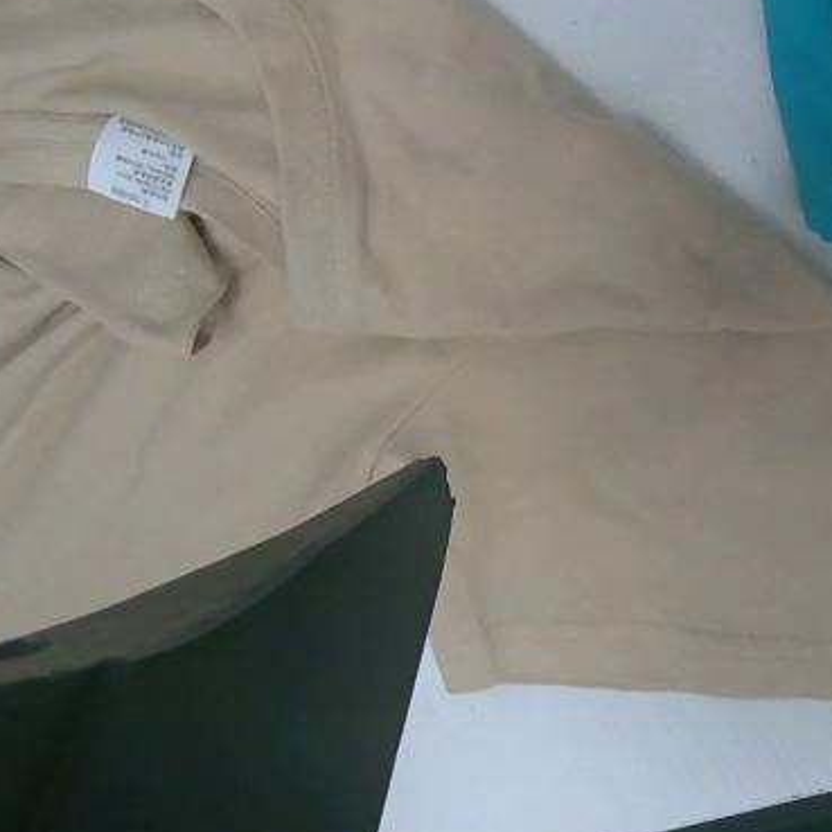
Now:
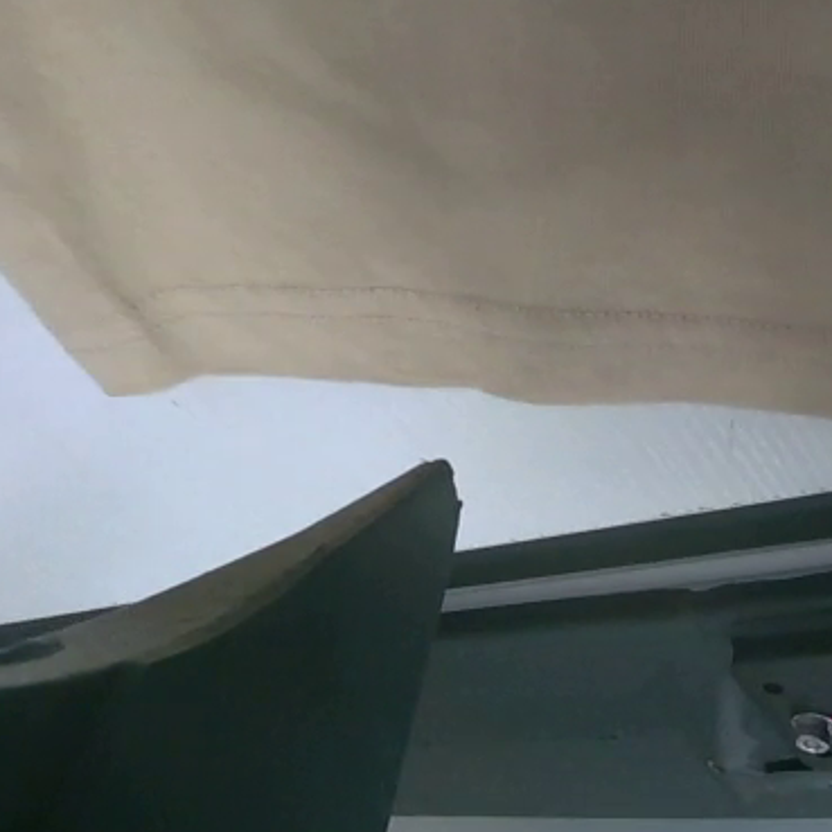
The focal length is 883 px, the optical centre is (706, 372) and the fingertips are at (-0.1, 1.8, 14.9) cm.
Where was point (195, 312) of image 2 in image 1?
[520, 637]
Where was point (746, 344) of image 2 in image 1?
out of view
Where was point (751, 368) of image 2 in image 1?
out of view
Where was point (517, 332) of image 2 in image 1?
[715, 651]
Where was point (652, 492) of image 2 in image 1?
[789, 778]
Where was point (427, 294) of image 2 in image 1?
[663, 626]
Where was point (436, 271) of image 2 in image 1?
[670, 612]
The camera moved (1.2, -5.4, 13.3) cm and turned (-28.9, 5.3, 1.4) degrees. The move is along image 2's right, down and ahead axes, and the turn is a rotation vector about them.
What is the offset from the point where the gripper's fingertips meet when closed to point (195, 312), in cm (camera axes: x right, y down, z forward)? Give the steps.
Match in image 1: (520, 637)
Lens distortion: small
With the camera's turn undone = (520, 637) rotated by (28.9, -5.3, -1.4) degrees = (437, 187)
Parallax in x = 437 - 195 = 242 px
Pixels from centre = 437 - 706 = -269 px
Depth = (focal length * move right - pixels from centre * move ahead) / parallax = (883 * 1.2 - (-269) * 13.3) / 242 = (1059.6 - (-3577.7)) / 242 = 4637.3 / 242 = 19.2 cm
Right of the camera = (x - centre x) * depth / focal length = (195 - 706) * 19.2 / 883 = -11.1 cm
Down from the camera = (y - centre y) * depth / focal length = (312 - 372) * 19.2 / 883 = -1.3 cm
Offset = (right, down, depth) - fingertips = (-11.1, -1.3, 19.2) - (-0.1, 1.8, 14.9) = (-11.0, -3.1, 4.3) cm
Would the fingertips close on that exact spot? no
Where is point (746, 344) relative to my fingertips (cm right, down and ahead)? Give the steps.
Match in image 1: out of view, so can't triangulate
Depth by eye ≈ 16.9 cm
Right of the camera = (x - centre x) * depth / focal length = (746 - 706) * 16.9 / 883 = 0.8 cm
Down from the camera = (y - centre y) * depth / focal length = (344 - 372) * 16.9 / 883 = -0.5 cm
Offset = (right, down, depth) - fingertips = (0.8, -0.5, 16.9) - (-0.1, 1.8, 14.9) = (0.9, -2.3, 2.0) cm
Would the fingertips close on that exact spot? no
